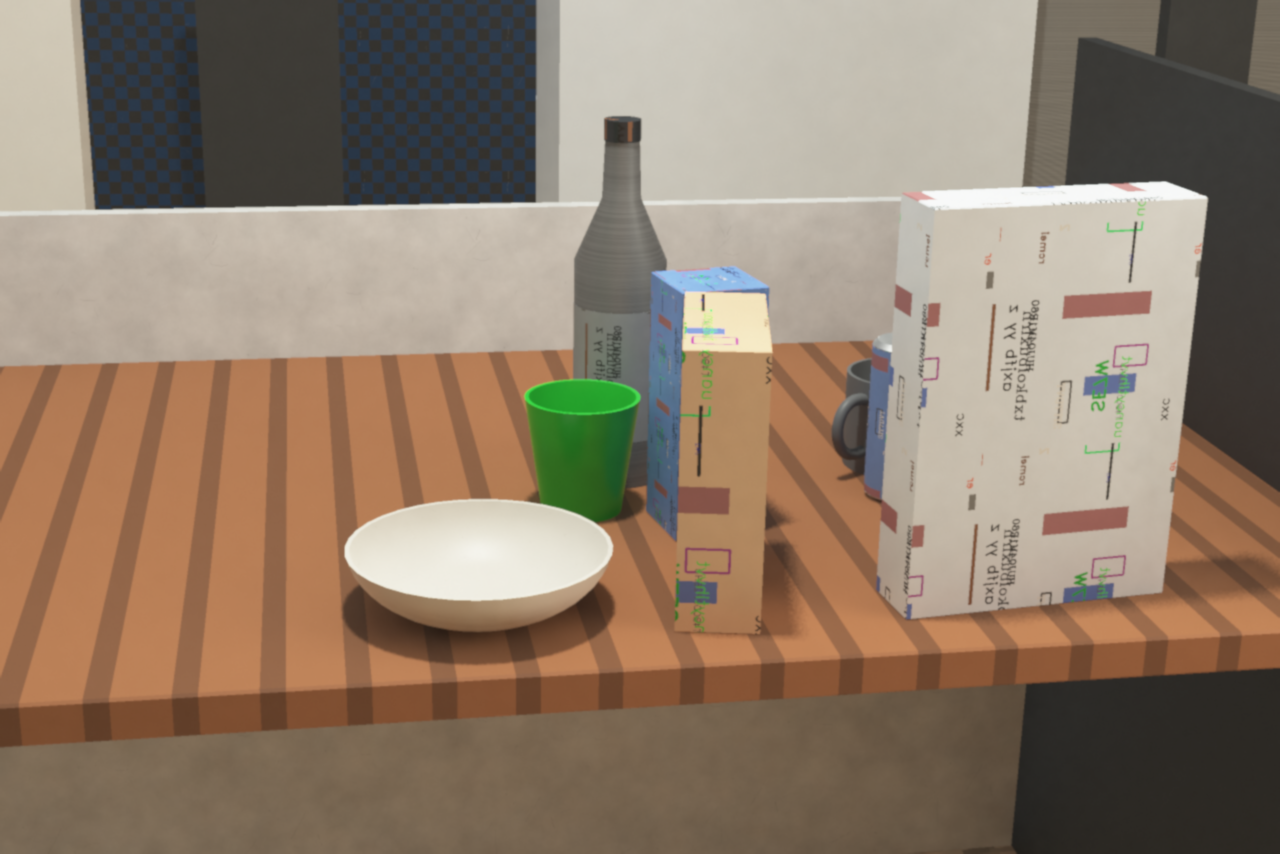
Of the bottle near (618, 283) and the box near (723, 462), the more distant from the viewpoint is the bottle.
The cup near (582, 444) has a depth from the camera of 4.8 ft.
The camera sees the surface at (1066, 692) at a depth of 6.8 ft.
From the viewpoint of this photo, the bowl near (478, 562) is 4.6 ft away.
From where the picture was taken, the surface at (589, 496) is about 4.9 ft away.
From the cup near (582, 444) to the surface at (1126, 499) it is 1.3 ft.
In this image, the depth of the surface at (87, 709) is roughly 3.9 ft.
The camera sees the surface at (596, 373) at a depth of 5.1 ft.
